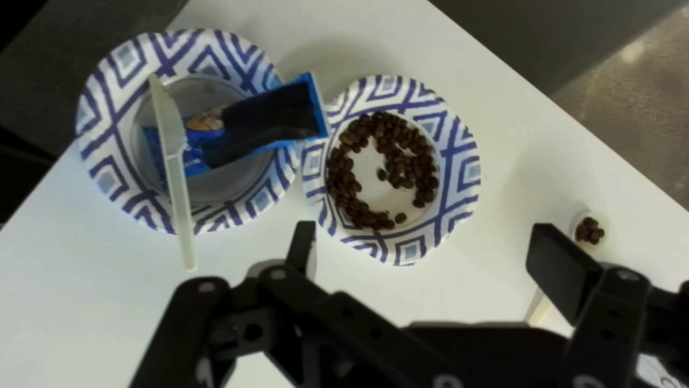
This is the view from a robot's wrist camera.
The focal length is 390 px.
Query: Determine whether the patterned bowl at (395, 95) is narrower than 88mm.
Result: no
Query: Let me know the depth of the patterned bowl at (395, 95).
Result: 323mm
